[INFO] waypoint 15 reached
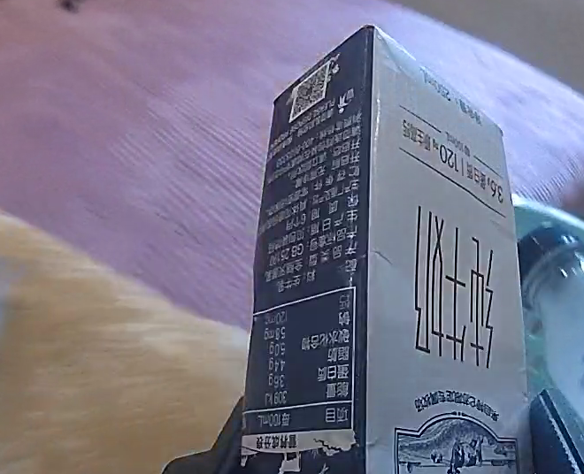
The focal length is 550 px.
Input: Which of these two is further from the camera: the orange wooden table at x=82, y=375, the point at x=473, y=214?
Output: the orange wooden table at x=82, y=375
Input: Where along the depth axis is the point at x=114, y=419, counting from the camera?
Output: 18 centimetres
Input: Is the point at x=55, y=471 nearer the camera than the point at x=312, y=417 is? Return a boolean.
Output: false
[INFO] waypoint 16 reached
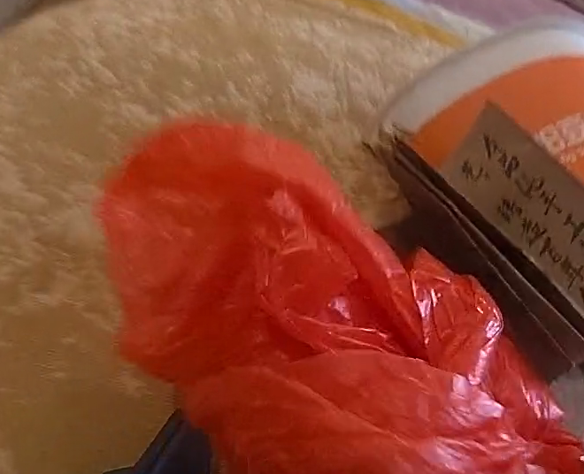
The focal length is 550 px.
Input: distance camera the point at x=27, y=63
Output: 19 centimetres
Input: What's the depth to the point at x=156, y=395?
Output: 13 centimetres
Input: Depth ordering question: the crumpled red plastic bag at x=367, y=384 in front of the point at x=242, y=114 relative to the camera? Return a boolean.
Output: true
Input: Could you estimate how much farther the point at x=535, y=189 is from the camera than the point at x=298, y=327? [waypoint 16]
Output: 5 centimetres
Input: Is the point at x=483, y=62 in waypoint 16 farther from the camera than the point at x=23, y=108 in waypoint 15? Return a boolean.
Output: false
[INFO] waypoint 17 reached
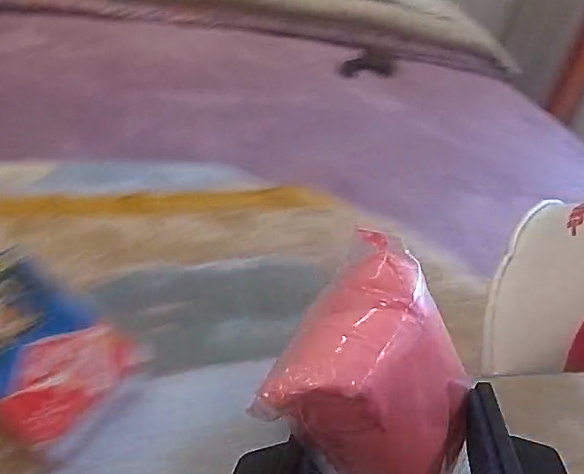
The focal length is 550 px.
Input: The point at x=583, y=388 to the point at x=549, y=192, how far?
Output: 86 centimetres
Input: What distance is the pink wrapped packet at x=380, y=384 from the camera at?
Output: 9 centimetres
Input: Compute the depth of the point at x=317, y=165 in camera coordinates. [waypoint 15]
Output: 11 centimetres
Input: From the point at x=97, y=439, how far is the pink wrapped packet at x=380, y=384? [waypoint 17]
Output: 14 centimetres
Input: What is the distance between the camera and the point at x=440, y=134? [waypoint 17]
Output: 110 centimetres
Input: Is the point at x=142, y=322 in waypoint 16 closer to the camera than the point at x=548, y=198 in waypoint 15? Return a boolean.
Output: true
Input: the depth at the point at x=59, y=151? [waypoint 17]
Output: 70 centimetres
